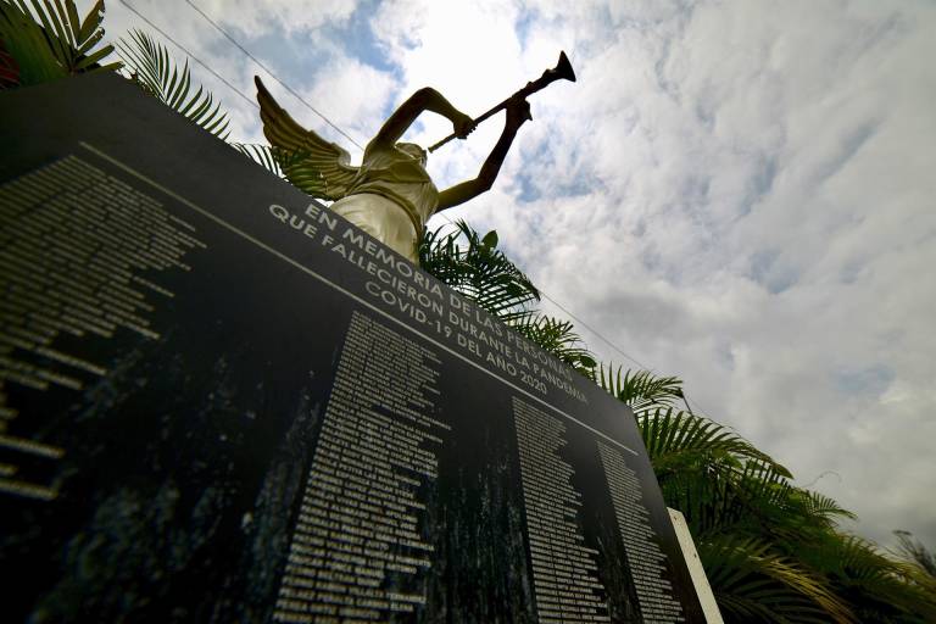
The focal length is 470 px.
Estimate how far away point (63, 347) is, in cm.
76.4
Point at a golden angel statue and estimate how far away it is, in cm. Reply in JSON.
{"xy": [391, 162], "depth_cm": 192.4}
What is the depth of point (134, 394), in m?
0.788
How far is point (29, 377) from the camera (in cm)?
73.0
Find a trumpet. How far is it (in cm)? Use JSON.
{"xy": [525, 92], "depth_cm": 199.0}
